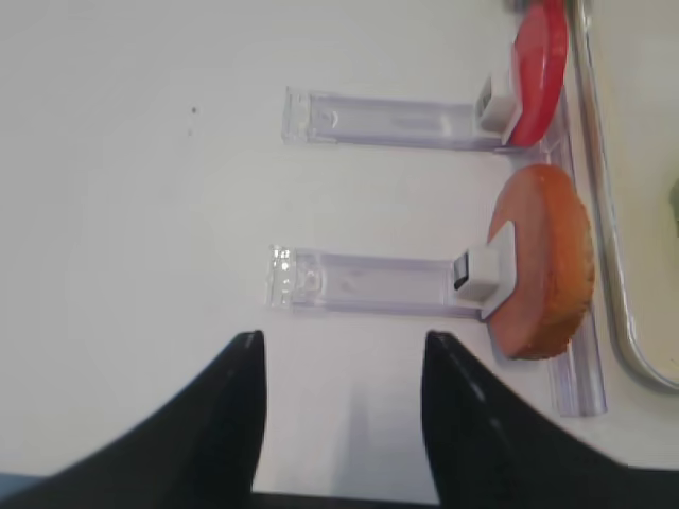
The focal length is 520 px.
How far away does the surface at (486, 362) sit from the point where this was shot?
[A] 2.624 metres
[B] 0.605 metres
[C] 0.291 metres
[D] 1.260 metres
[C] 0.291 metres
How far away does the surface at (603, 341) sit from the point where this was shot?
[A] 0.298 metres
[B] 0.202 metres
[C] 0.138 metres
[A] 0.298 metres
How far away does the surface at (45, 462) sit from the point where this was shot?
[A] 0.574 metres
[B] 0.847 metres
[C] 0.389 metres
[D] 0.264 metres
[D] 0.264 metres
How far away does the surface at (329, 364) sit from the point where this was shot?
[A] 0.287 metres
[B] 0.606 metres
[A] 0.287 metres
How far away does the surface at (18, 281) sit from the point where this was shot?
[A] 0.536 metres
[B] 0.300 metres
[B] 0.300 metres
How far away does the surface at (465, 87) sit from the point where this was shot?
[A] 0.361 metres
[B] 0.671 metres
[A] 0.361 metres
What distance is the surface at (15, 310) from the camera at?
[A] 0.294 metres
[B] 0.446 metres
[A] 0.294 metres
